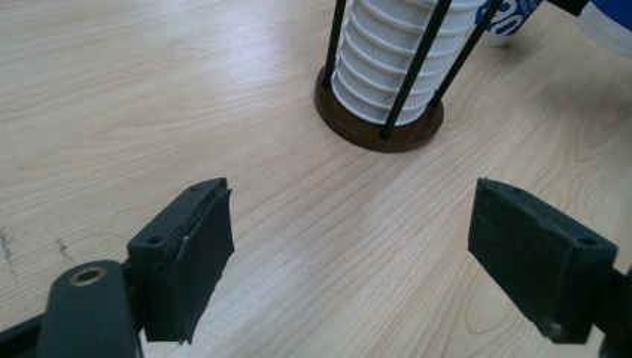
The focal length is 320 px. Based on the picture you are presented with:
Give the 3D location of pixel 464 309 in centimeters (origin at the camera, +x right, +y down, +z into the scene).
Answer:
(8.4, 7.4, 18.3)

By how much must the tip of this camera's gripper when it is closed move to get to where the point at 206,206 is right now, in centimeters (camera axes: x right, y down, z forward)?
(-3.8, 0.0, -3.1)

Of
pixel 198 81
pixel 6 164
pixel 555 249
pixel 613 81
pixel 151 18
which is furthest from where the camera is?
pixel 613 81

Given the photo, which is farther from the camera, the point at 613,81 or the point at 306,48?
the point at 613,81

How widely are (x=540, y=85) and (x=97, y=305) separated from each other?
40.8 centimetres

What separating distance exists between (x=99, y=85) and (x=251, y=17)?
15.5 centimetres

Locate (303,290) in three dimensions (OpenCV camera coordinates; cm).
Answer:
(-0.7, 6.0, 17.5)

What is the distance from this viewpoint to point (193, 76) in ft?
0.835

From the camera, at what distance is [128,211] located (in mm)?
183

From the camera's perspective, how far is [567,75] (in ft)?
1.170

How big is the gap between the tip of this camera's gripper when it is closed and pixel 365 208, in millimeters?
101

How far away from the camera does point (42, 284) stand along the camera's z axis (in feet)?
0.510

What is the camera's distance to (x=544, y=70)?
35.4 cm

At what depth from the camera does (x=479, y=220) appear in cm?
9.4

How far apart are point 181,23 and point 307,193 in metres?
0.208

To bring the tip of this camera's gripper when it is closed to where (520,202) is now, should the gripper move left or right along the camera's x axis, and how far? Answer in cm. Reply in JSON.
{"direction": "right", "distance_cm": 4.2}

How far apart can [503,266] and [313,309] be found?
109 millimetres

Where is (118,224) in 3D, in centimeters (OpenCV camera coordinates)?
(-11.0, 2.5, 17.8)

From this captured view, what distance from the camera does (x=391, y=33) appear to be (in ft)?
0.617

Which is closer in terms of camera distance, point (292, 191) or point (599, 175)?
point (292, 191)

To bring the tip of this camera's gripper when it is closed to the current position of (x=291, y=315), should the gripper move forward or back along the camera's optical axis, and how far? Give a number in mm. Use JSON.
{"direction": "forward", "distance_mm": 53}

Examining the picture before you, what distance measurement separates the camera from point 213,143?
0.724ft

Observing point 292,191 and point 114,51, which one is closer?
point 292,191

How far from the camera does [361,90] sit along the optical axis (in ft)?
0.742

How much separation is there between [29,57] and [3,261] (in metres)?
0.164

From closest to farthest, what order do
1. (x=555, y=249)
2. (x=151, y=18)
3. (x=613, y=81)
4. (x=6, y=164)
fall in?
(x=555, y=249), (x=6, y=164), (x=151, y=18), (x=613, y=81)

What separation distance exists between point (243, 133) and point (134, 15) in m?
0.170
